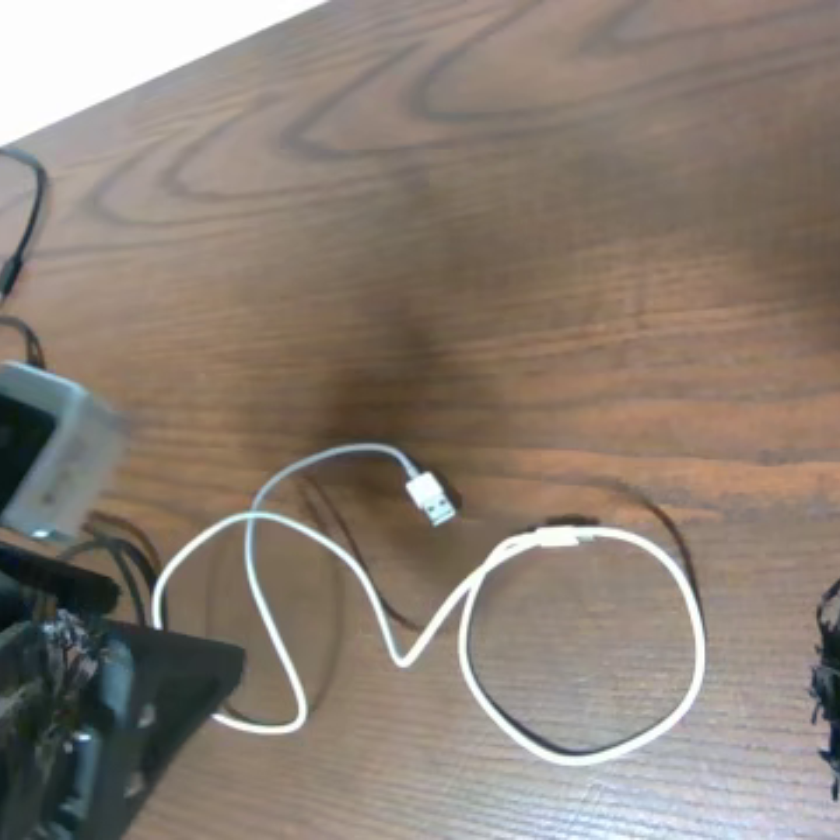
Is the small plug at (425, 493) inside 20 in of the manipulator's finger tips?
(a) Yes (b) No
a

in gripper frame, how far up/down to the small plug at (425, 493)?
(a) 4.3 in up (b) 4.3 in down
b

